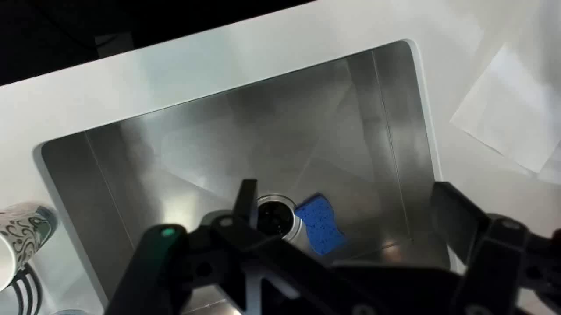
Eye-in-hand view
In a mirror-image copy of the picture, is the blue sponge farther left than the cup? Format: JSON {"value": "yes"}
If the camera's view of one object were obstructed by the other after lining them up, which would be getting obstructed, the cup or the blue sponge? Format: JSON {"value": "the blue sponge"}
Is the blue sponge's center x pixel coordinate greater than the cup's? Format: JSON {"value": "yes"}
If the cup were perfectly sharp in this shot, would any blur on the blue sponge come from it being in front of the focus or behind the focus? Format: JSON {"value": "behind the focus"}
